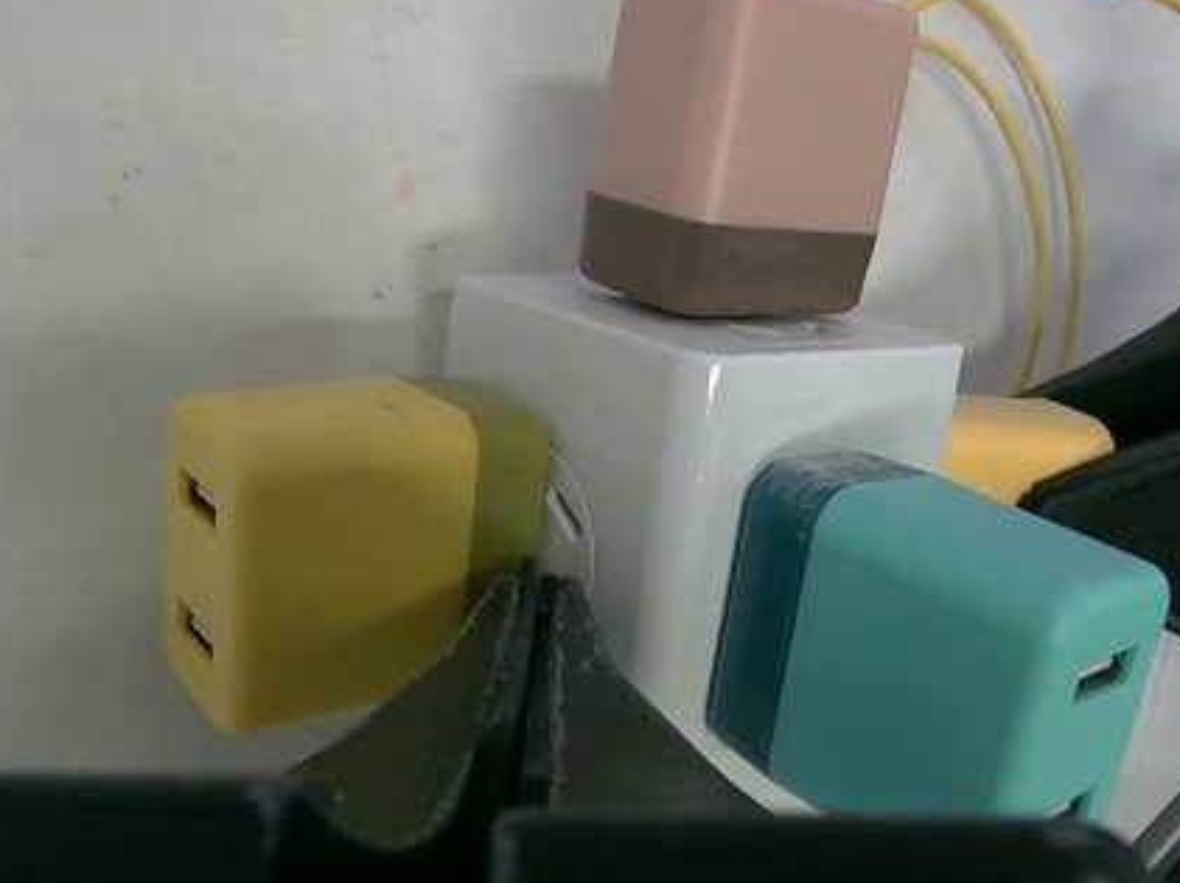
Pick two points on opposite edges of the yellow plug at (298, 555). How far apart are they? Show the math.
True span ≈ 4.6 cm
Opposite edges: (169, 555), (525, 555)
Span in the image = 525 - 169 = 356 px
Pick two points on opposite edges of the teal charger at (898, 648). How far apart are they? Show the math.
True span ≈ 5.0 cm
Opposite edges: (731, 598), (1133, 719)
Span in the image = √((1133 - 731)² + (719 - 598)²) = 420 px
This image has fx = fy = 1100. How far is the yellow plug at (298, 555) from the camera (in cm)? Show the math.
Depth = focal length × true span / span in the image = 1100 × 4.6 / 356 = 14.2 cm
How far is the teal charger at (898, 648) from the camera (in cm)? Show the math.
Depth = focal length × true span / span in the image = 1100 × 5.0 / 420 = 13.1 cm
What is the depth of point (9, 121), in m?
0.145
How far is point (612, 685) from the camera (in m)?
0.102
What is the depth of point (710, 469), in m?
0.137
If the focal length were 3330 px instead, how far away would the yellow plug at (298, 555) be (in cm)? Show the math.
Depth = focal length × true span / span in the image = 3330 × 4.6 / 356 = 43.0 cm
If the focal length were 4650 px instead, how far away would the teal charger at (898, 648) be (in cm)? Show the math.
Depth = focal length × true span / span in the image = 4650 × 5.0 / 420 = 55.4 cm
